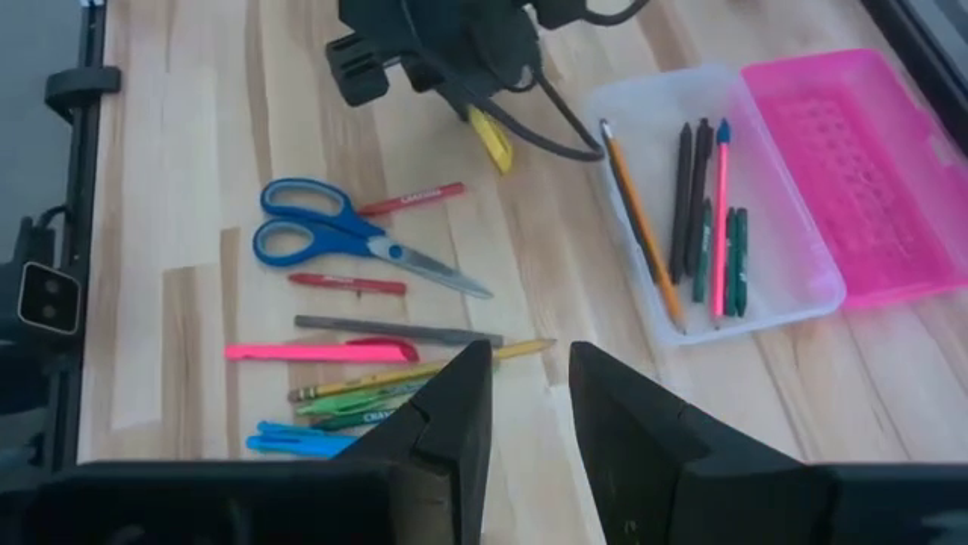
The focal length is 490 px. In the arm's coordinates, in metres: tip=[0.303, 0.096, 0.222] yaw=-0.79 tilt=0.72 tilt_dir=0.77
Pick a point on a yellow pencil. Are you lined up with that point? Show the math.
Yellow pencil: at (522, 348)
Spot straight below the gripper: (495, 428)
Offset right in the image ~ 0.020 m
Offset up in the image ~ 0.055 m
Image right, in the arm's axes = (cos(yaw), sin(yaw)) = (cos(-0.79), sin(-0.79)) = (0.704, -0.710)
Image up, in the arm's axes = (-sin(yaw), cos(yaw)) = (0.710, 0.704)
Move = offset right * image right + offset up * image up = 0.020 * (0.704, -0.710) + 0.055 * (0.710, 0.704) = (0.053, 0.025) m
New position = tip + move = (0.303, 0.096) + (0.053, 0.025) = (0.356, 0.121) m
Distance to move = sqrt(0.053**2 + 0.025**2) = 0.059 m
Lined up (within 0.02 m)? 0.059 >= 0.02, so no
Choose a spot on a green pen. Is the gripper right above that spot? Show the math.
Green pen: at (701, 280)
Spot straight below the gripper: (495, 428)
Offset right in the image ~ 0.154 m
Offset up in the image ~ 0.106 m
Image right, in the arm's axes = (cos(yaw), sin(yaw)) = (cos(-0.79), sin(-0.79)) = (0.704, -0.710)
Image up, in the arm's axes = (-sin(yaw), cos(yaw)) = (0.710, 0.704)
Move = offset right * image right + offset up * image up = 0.154 * (0.704, -0.710) + 0.106 * (0.710, 0.704) = (0.184, -0.035) m
New position = tip + move = (0.303, 0.096) + (0.184, -0.035) = (0.487, 0.061) m
Distance to move = sqrt(0.184**2 + (-0.035)**2) = 0.187 m
Lined up (within 0.02 m)? 0.187 >= 0.02, so no
